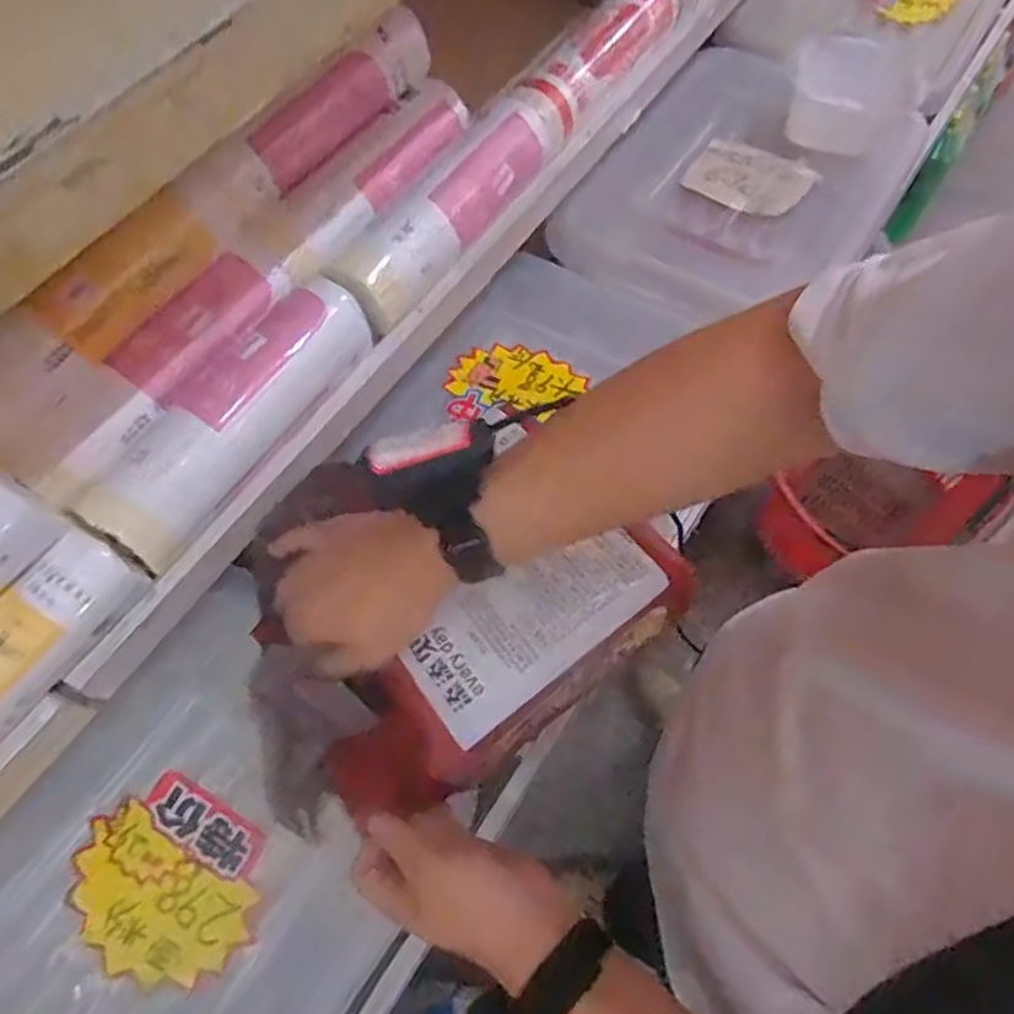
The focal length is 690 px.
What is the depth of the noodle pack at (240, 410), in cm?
49.1
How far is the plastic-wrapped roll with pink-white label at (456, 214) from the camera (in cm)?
57.3
